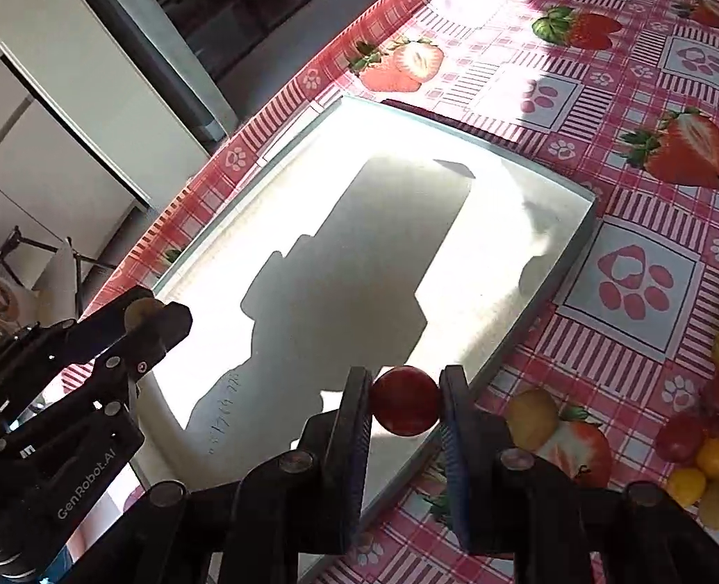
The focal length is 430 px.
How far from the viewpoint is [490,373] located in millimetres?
192

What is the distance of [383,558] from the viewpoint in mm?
185

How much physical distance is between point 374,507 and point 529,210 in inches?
7.28

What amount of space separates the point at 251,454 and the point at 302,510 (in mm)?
180

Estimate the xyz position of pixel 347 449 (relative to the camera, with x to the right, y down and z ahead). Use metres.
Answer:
(-0.003, 0.032, 0.082)

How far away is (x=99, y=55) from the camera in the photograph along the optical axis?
937 mm

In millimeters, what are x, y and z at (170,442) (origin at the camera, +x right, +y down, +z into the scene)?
(-128, 101, 255)

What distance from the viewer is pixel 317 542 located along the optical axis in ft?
0.211

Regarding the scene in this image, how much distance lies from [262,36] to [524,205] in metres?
1.893

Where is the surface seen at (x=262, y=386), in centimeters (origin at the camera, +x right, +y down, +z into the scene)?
(-5.9, 5.7, 24.9)

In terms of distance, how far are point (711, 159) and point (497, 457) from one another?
27.3 cm

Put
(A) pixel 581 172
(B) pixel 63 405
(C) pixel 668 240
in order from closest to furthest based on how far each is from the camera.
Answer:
(B) pixel 63 405 < (C) pixel 668 240 < (A) pixel 581 172

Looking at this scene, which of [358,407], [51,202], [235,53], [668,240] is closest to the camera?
[358,407]

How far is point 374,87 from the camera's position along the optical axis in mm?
345

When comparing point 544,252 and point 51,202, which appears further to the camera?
point 51,202

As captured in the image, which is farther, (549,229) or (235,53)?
(235,53)

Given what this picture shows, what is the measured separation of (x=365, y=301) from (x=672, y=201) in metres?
0.200

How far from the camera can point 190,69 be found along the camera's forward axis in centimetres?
116.6

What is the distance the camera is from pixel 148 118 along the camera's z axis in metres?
1.169

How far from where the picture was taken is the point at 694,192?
202 millimetres

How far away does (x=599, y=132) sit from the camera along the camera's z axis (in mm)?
248

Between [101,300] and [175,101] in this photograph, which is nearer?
[101,300]

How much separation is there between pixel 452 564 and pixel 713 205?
0.256 metres
